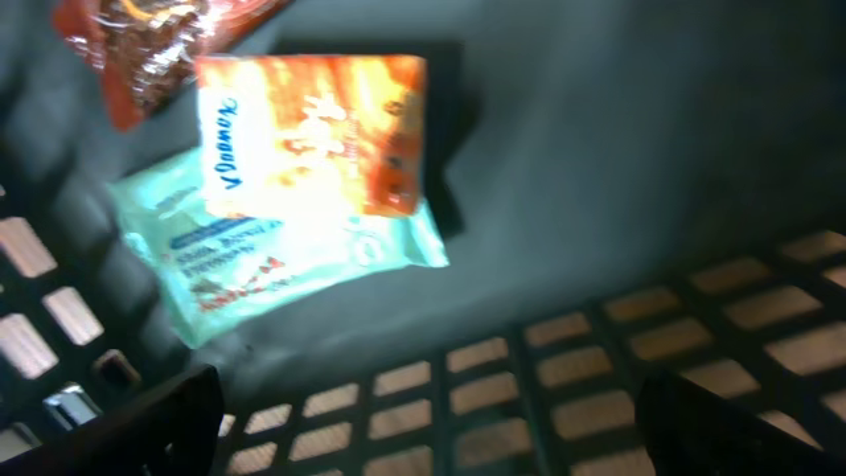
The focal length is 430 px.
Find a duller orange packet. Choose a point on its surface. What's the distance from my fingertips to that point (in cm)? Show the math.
Where the fingertips would meet: pixel (422, 390), depth ≈ 9.5 cm
Duller orange packet: pixel (312, 118), depth ≈ 13.7 cm
Ahead = object depth - fingertip depth = 13.7 - 9.5 = 4.2 cm
Right of the fingertips ≈ -3.6 cm
Down from the fingertips ≈ -7.2 cm
Distance = √(ahead² + right² + down²) = √(4.2² + (-3.6)² + (-7.2)²) = 9.1 cm
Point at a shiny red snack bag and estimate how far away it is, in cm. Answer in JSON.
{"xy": [139, 39], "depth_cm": 15.9}
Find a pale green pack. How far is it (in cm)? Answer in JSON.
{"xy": [235, 266], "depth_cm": 17.8}
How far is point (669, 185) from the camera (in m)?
0.185
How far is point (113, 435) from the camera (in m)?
0.066
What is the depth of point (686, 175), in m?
0.183
